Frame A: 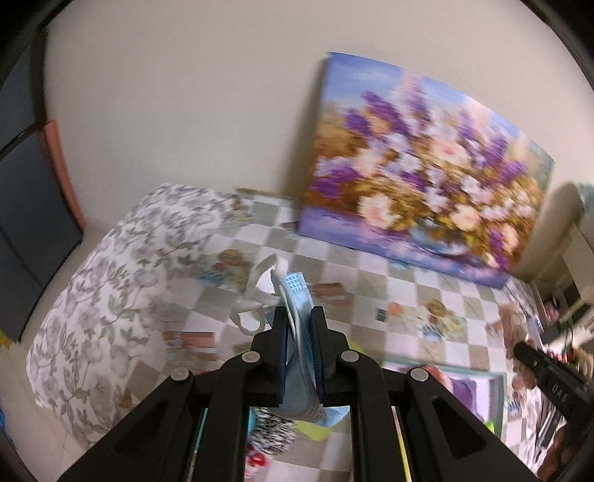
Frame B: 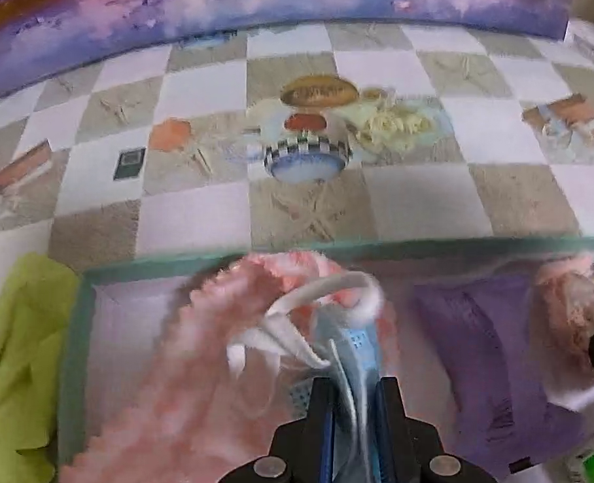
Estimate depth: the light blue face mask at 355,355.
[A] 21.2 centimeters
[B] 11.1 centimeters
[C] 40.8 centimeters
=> B
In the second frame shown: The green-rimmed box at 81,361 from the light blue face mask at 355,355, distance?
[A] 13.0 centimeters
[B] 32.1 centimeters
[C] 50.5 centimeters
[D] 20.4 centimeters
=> A
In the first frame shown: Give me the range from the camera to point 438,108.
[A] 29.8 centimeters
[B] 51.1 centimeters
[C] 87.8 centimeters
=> A
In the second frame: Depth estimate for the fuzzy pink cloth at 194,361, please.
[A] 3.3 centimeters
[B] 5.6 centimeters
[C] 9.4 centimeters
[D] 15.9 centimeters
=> D
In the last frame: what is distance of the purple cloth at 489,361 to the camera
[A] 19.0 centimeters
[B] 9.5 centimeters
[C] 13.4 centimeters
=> C
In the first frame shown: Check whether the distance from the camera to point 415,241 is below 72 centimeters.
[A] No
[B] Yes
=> B
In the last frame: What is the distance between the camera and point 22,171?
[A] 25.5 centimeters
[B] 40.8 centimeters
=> A
